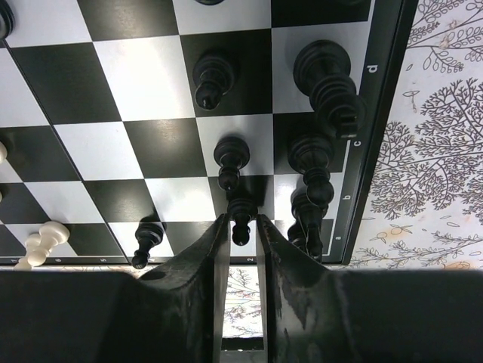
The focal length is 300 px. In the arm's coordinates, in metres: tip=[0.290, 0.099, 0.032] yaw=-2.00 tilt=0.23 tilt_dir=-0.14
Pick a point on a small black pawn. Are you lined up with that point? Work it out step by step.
Small black pawn: at (149, 234)
Spot straight below the gripper: (240, 223)
Gap right in the image ≈ -0.051 m
Gap up in the image ≈ -0.016 m
Image right, in the arm's axes = (cos(yaw), sin(yaw)) = (cos(-2.00), sin(-2.00)) = (-0.416, -0.909)
Image up, in the arm's axes = (-sin(yaw), cos(yaw)) = (0.909, -0.416)
Move = gap right * image right + gap up * image up = -0.051 * (-0.416, -0.909) + (-0.016) * (0.909, -0.416) = (0.007, 0.053) m
New position = tip + move = (0.290, 0.099) + (0.007, 0.053) = (0.297, 0.152) m
Length of the move = sqrt(0.007^2 + 0.053^2) = 0.053 m
Lined up (within 0.02 m)? 0.053 >= 0.02, so no
